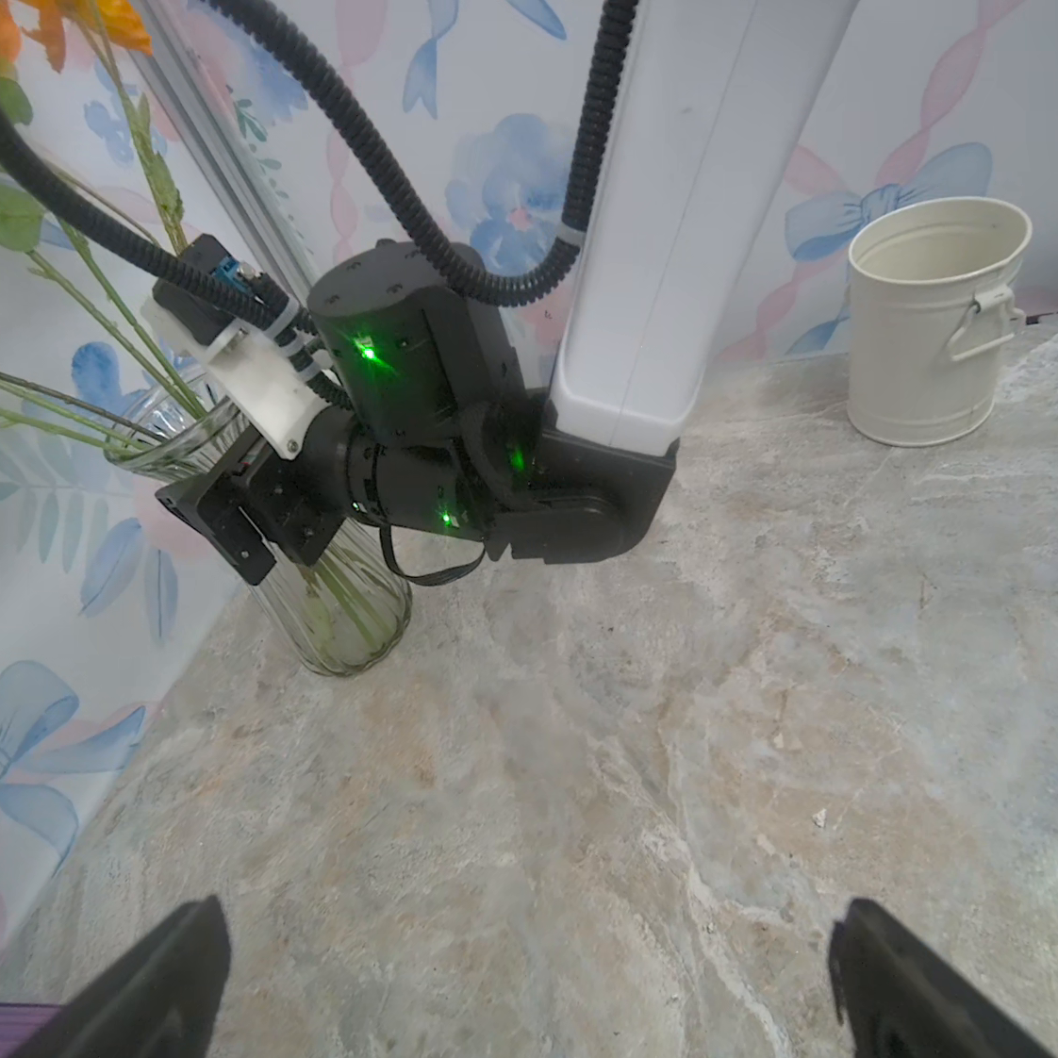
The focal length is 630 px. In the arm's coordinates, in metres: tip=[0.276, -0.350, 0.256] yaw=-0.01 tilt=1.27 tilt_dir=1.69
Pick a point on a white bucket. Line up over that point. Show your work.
White bucket: at (931, 322)
Where the gripper would land: below the picture
Gap right in the picture ≈ 0.203 m
Gap up in the picture ≈ 0.332 m
Picture right, in the arm's axes = (cos(yaw), sin(yaw)) = (cos(-0.01), sin(-0.01)) = (1.000, -0.010)
Picture up, in the arm's axes = (-sin(yaw), cos(yaw)) = (0.010, 1.000)
Move = gap right × picture right + gap up × picture up = 0.203 × (1.000, -0.010) + 0.332 × (0.010, 1.000) = (0.206, 0.330) m
Target = tip + move = (0.276, -0.350) + (0.206, 0.330) = (0.482, -0.020) m
Distance to move = √(0.206² + 0.330²) = 0.389 m
Lined up already (within 0.02 m)? 0.389 ≥ 0.02, so no
